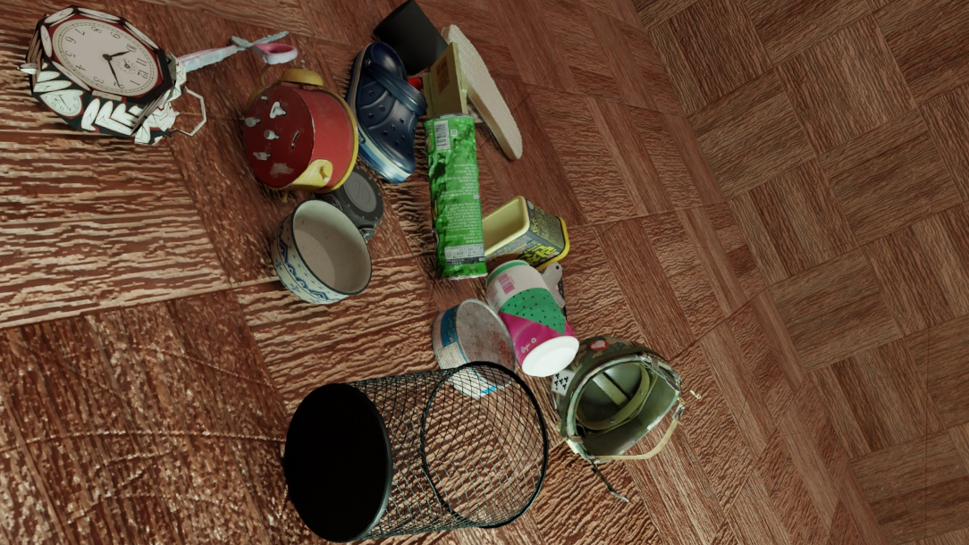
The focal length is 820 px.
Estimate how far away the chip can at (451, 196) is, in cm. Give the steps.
Opposite edges: (447, 115), (462, 279)
Real size across the line of sight ≈ 22.6 cm
Apparent size = √((462 - 447)² + (279 - 115)²) = 165 px
Depth = focal length × real size / apparent size = 820 × 22.6 / 165 = 112.3 cm
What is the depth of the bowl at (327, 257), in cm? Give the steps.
Opposite edges: (319, 199), (319, 304)
Real size across the line of sight ≈ 11.5 cm
Apparent size = 304 - 199 = 105 px
Depth = focal length × real size / apparent size = 820 × 11.5 / 105 = 89.8 cm
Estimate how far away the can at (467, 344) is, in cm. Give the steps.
Opposite edges: (452, 307), (494, 391)
Real size across the line of sight ≈ 12.7 cm
Apparent size = √((494 - 452)² + (391 - 307)²) = 94 px
Depth = focal length × real size / apparent size = 820 × 12.7 / 94 = 110.8 cm
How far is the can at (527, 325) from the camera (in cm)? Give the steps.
Opposite edges: (516, 259), (546, 377)
Real size across the line of sight ≈ 17.7 cm
Apparent size = √((546 - 516)² + (377 - 259)²) = 122 px
Depth = focal length × real size / apparent size = 820 × 17.7 / 122 = 119.0 cm
